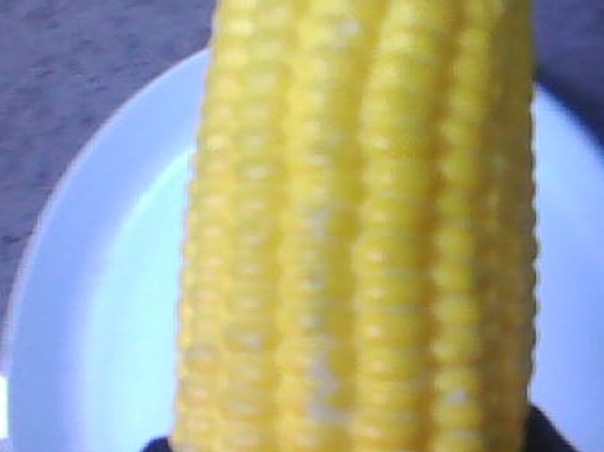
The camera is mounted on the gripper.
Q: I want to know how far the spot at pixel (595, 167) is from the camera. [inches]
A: 7
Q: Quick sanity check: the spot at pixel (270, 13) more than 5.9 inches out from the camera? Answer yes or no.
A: No.
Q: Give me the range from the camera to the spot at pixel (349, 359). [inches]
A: 4
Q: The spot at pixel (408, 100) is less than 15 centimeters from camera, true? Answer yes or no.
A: Yes.
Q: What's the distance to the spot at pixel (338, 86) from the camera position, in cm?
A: 10
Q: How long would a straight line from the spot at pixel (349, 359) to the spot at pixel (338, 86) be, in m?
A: 0.03
